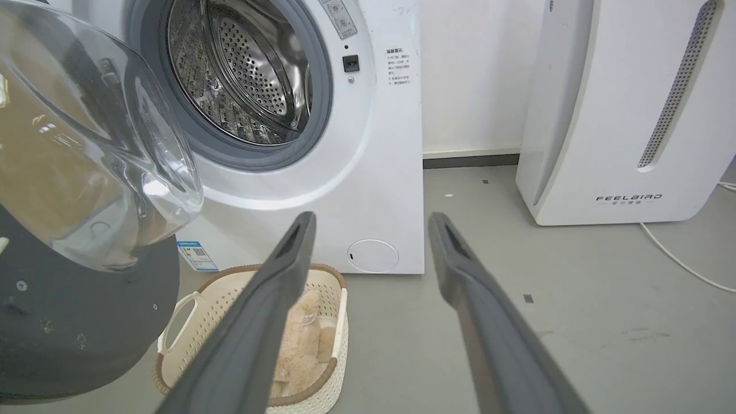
Prompt: Identify the one closer to the camera: the spot at pixel (x=473, y=39) or the spot at pixel (x=601, y=383).
Response: The spot at pixel (x=601, y=383).

Prompt: what's the gap in depth from the spot at pixel (x=232, y=348) to the spot at pixel (x=279, y=74)
Response: 733 mm.

Prompt: What's the distance to the spot at pixel (x=234, y=23) from the camera position?
Response: 720 mm.

Prompt: The spot at pixel (x=596, y=58) or the spot at pixel (x=480, y=246): which one is farther away from the camera?
Response: The spot at pixel (x=480, y=246).

